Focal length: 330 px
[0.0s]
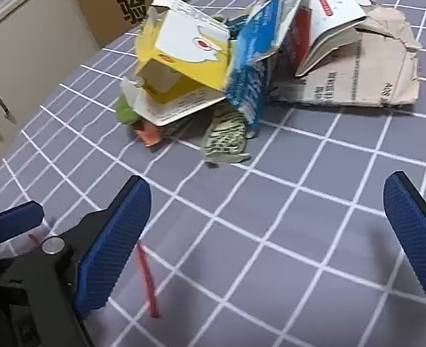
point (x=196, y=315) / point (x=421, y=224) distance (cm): 11
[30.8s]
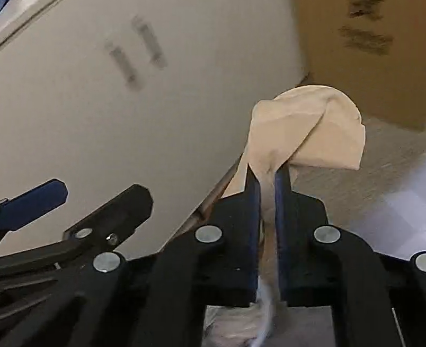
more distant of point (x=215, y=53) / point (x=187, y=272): point (x=215, y=53)
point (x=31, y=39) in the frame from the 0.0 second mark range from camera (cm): 83
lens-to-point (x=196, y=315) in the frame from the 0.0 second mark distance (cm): 15
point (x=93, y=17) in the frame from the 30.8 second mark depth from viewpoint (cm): 49
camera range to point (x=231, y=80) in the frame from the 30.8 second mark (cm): 82
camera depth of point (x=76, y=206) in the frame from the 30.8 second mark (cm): 65
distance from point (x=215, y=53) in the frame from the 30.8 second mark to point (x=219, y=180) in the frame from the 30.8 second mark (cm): 39
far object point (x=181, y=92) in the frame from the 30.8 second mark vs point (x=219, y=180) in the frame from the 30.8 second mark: point (x=219, y=180) in the frame from the 30.8 second mark
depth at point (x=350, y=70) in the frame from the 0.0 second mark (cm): 20
